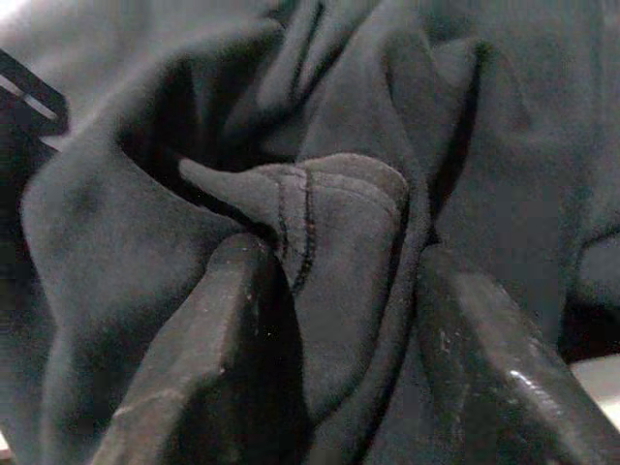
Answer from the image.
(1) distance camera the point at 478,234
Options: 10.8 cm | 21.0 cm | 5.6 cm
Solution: 10.8 cm
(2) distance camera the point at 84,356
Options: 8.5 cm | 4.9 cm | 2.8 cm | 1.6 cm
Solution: 8.5 cm
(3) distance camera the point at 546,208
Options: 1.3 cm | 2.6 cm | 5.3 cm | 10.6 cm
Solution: 10.6 cm
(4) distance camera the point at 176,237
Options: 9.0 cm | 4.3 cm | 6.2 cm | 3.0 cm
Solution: 9.0 cm
